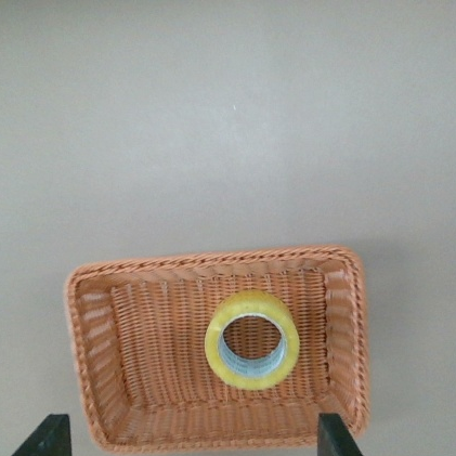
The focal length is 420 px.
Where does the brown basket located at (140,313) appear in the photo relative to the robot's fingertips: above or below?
above
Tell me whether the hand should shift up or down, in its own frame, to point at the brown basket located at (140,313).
down
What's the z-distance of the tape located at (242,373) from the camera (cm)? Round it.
~51 centimetres
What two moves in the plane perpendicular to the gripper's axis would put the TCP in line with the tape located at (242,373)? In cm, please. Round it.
right by 3 centimetres and down by 10 centimetres
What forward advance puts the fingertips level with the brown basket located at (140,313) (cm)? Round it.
~38 centimetres
